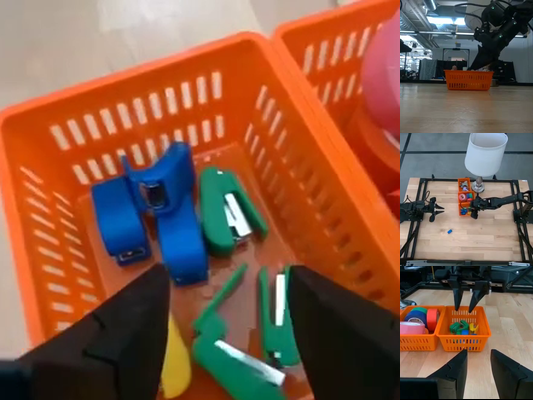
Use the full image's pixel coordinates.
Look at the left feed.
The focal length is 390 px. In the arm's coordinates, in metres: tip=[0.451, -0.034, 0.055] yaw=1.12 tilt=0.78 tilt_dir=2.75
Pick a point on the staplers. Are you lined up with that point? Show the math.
Staplers: at (183, 245)
Where the gripper would land if lowered straight down: (228, 323)
Offset right in the image: about -0.019 m
Offset up in the image: about 0.028 m
Image right, in the arm's axes = (cos(yaw), sin(yaw)) = (cos(1.12), sin(1.12)) = (0.436, 0.900)
Image up, in the arm's axes = (-sin(yaw), cos(yaw)) = (-0.900, 0.436)
Move = offset right * image right + offset up * image up = -0.019 * (0.436, 0.900) + 0.028 * (-0.900, 0.436) = (-0.033, -0.005) m
Target = tip + move = (0.451, -0.034) + (-0.033, -0.005) = (0.418, -0.039) m
Distance to move = sqrt((-0.033)^2 + (-0.005)^2) = 0.033 m
Lined up (within 0.02 m)? 0.033 >= 0.02, so no
